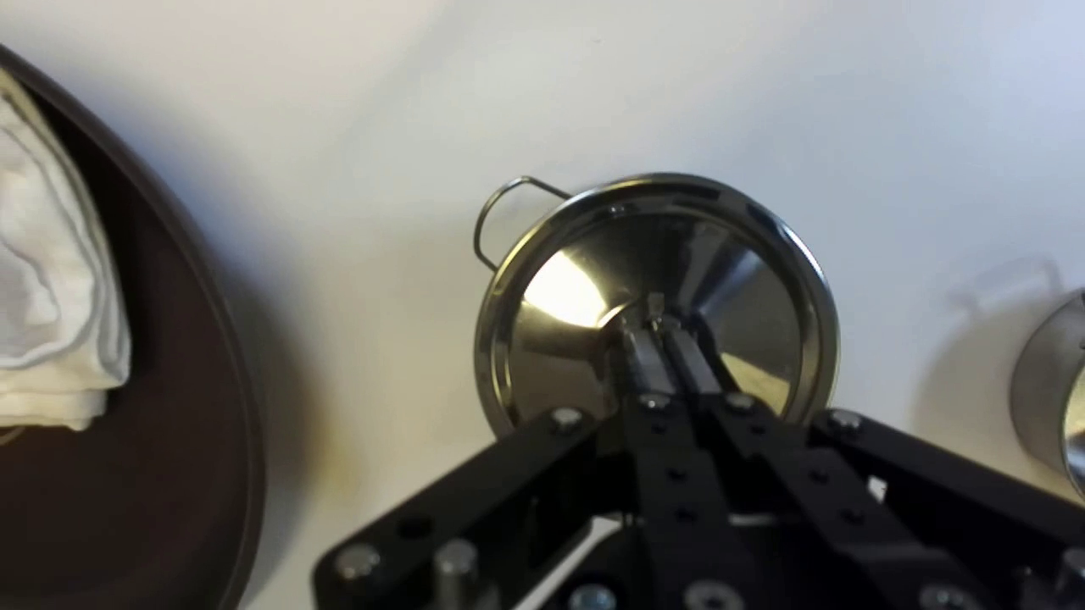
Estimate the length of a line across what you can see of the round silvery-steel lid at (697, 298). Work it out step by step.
Real size ≈ 10.6 cm
Opposite edges: (480, 308), (829, 292)
Apparent size = sqrt((829 - 480)^2 + (308 - 292)^2) = 349 px
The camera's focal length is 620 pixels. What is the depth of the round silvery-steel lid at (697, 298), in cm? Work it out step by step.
Depth = focal length * real size / apparent size = 620 * 10.6 / 349 = 18.8 cm
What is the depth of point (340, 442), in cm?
28.8
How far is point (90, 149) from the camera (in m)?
0.244
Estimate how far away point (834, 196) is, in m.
0.251
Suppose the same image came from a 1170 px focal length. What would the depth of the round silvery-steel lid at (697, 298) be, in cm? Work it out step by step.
Depth = focal length * real size / apparent size = 1170 * 10.6 / 349 = 35.5 cm
